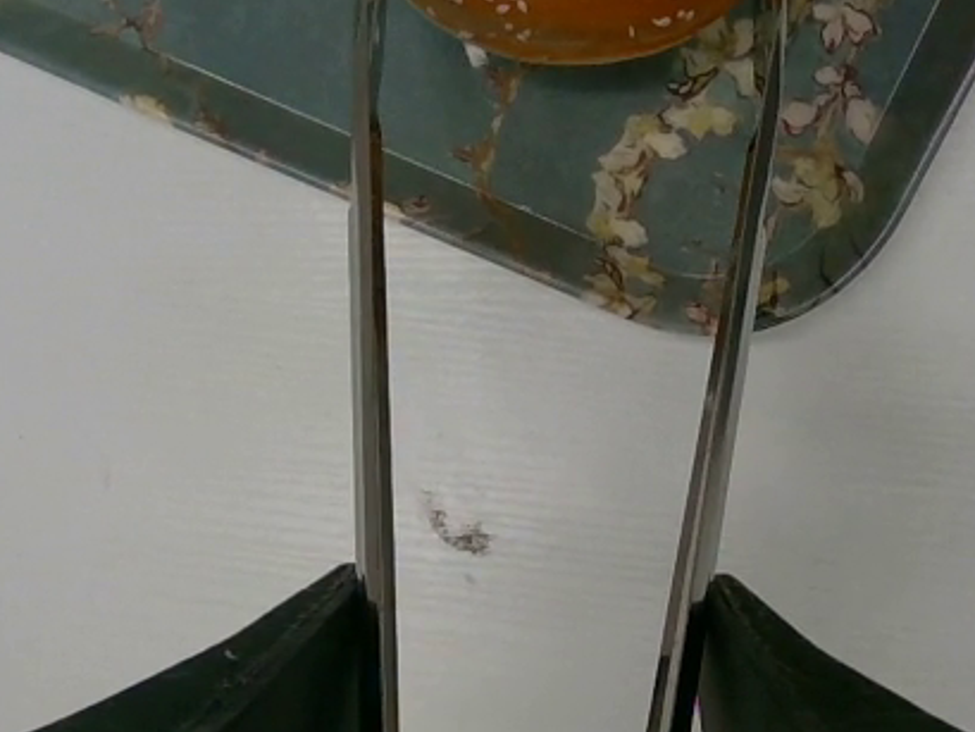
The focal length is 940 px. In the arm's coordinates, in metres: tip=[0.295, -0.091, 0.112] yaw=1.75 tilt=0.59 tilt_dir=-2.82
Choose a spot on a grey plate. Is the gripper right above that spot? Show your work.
Grey plate: at (199, 8)
Where the gripper would land: (582, 434)
Gap right in the image: about -0.092 m
Gap up in the image: about 0.103 m
Image right, in the arm's axes = (cos(yaw), sin(yaw)) = (cos(1.75), sin(1.75)) = (-0.178, 0.984)
Image up, in the arm's axes = (-sin(yaw), cos(yaw)) = (-0.984, -0.178)
Move = gap right * image right + gap up * image up = -0.092 * (-0.178, 0.984) + 0.103 * (-0.984, -0.178) = (-0.085, -0.109) m
New position = tip + move = (0.295, -0.091) + (-0.085, -0.109) = (0.210, -0.200) m
Distance to move = sqrt((-0.085)^2 + (-0.109)^2) = 0.138 m
Lined up (within 0.02 m)? 0.138 >= 0.02, so no
